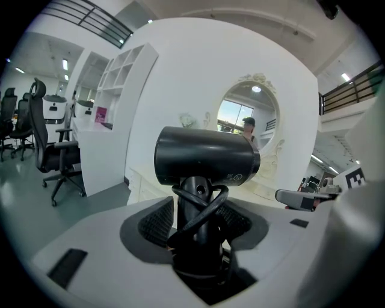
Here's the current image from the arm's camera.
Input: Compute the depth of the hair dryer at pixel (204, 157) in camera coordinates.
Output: 9.8 centimetres
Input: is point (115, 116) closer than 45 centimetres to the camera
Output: no
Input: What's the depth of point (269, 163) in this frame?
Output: 53.6 centimetres
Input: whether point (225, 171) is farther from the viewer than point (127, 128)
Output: no
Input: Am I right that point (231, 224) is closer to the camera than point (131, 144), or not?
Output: yes
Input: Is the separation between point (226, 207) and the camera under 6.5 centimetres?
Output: no
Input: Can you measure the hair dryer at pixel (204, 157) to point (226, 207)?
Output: 5.8 centimetres
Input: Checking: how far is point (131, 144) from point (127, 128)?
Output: 20.5 centimetres
